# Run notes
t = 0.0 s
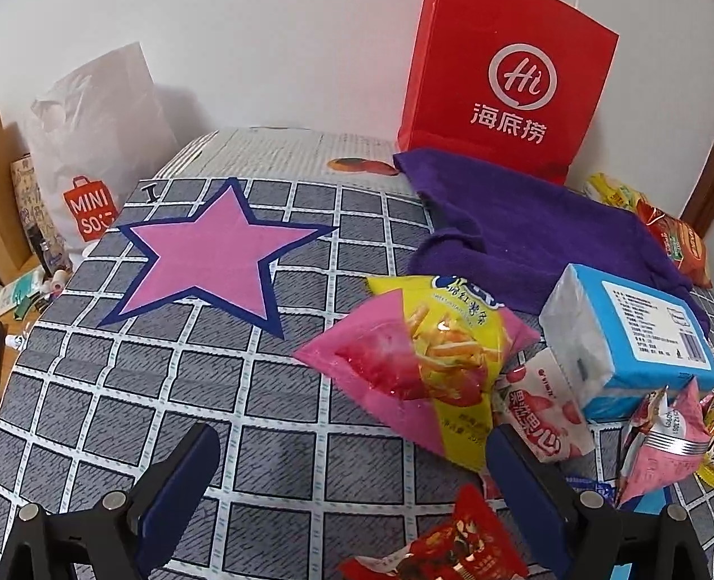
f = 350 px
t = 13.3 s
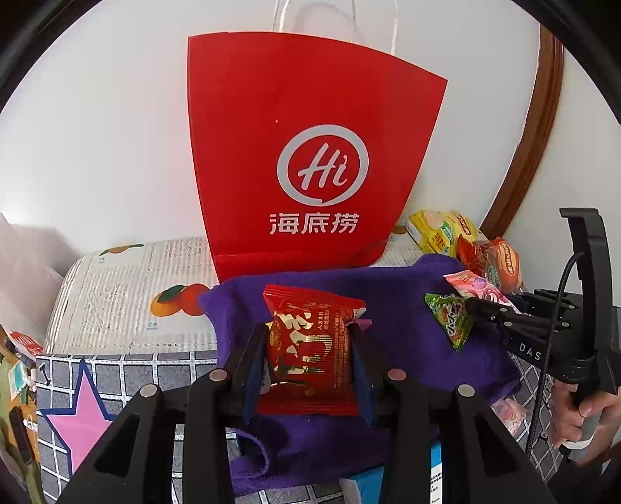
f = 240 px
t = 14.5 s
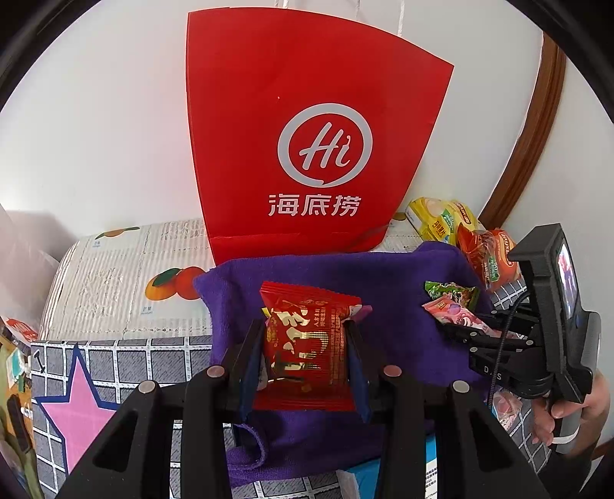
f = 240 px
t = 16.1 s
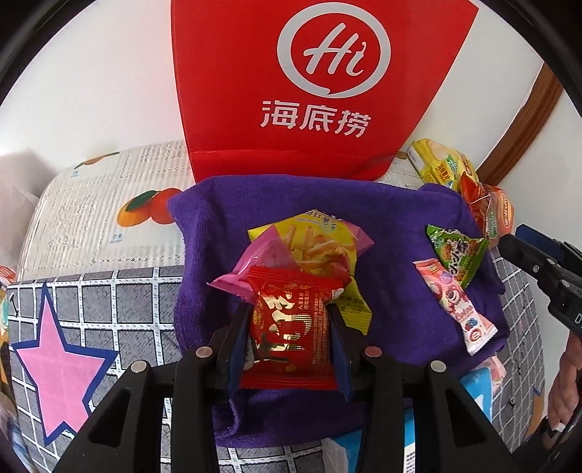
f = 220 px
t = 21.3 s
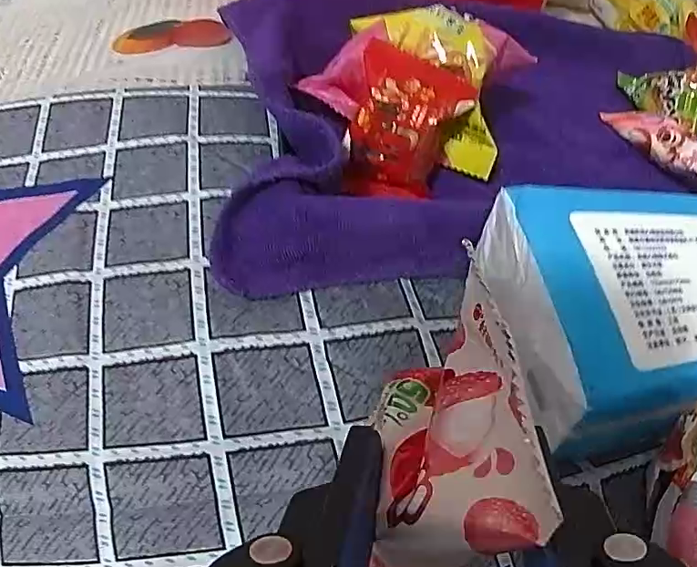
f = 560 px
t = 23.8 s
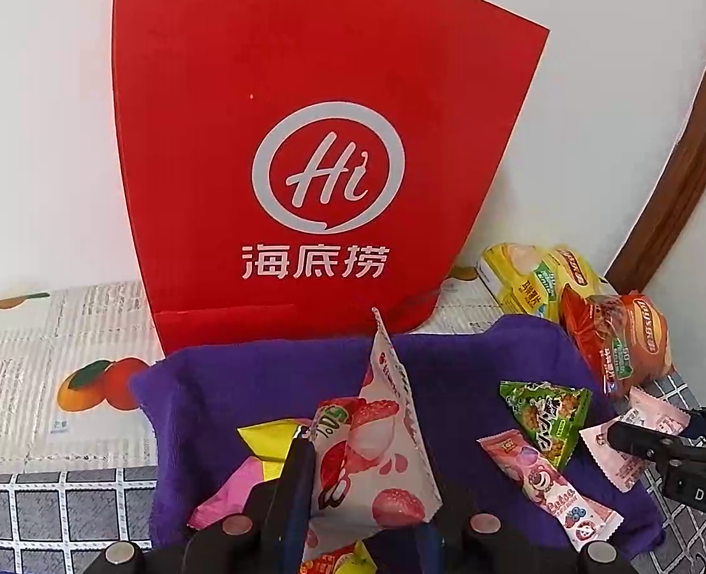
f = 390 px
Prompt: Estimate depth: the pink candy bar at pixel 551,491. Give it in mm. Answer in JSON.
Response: {"answer_mm": 216}

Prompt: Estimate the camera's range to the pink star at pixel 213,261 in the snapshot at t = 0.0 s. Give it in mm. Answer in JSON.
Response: {"answer_mm": 238}

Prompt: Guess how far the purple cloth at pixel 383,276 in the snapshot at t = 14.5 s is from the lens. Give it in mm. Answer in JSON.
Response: {"answer_mm": 281}

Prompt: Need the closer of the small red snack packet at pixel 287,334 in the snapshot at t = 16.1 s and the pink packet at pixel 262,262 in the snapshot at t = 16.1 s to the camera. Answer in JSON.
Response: {"answer": "small red snack packet"}

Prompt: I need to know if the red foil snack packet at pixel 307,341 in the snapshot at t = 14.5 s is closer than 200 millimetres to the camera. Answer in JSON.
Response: {"answer": true}

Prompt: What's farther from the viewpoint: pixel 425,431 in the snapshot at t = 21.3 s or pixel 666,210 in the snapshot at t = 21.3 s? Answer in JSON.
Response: {"answer": "pixel 666,210 in the snapshot at t = 21.3 s"}

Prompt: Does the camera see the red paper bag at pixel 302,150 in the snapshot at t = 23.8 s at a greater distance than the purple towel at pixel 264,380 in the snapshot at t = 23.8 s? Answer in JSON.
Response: {"answer": false}

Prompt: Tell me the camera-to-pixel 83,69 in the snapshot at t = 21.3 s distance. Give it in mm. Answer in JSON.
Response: {"answer_mm": 305}

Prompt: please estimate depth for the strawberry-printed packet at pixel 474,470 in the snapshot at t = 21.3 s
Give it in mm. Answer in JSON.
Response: {"answer_mm": 95}

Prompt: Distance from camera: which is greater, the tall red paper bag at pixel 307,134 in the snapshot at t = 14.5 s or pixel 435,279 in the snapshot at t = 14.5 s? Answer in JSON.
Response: {"answer": "pixel 435,279 in the snapshot at t = 14.5 s"}

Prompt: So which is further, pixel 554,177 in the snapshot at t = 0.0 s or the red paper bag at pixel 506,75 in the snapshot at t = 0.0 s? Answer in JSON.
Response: {"answer": "pixel 554,177 in the snapshot at t = 0.0 s"}

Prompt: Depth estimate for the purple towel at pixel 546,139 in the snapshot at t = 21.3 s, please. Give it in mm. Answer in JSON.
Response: {"answer_mm": 308}

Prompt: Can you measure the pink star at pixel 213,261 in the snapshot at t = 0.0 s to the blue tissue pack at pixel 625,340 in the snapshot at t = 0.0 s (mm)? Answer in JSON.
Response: {"answer_mm": 276}

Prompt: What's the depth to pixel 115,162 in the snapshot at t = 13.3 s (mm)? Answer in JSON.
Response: {"answer_mm": 216}

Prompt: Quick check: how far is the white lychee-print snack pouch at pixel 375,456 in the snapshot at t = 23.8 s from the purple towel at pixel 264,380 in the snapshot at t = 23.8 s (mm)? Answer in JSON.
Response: {"answer_mm": 171}

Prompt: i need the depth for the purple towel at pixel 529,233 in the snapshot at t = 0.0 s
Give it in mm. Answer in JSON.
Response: {"answer_mm": 326}

